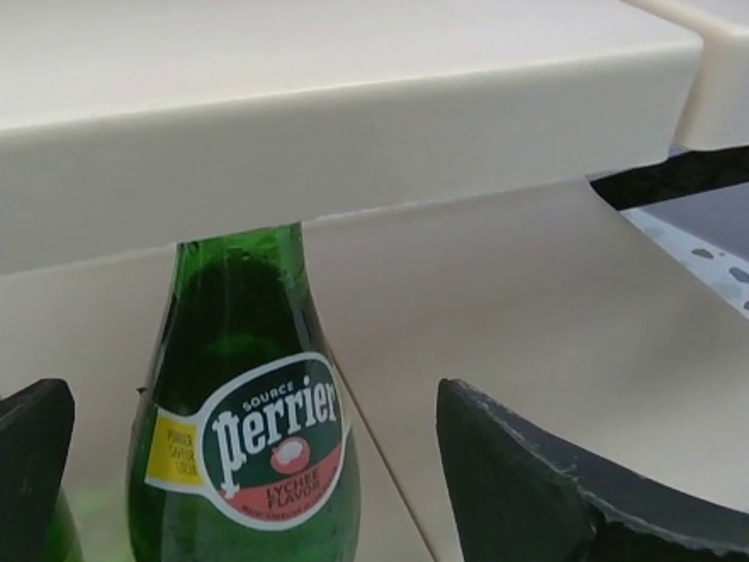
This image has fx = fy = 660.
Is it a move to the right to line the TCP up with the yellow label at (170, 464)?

No

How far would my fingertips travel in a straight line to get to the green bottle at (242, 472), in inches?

0.7 inches

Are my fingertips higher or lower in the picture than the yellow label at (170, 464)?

Higher

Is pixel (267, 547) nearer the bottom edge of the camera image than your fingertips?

Yes

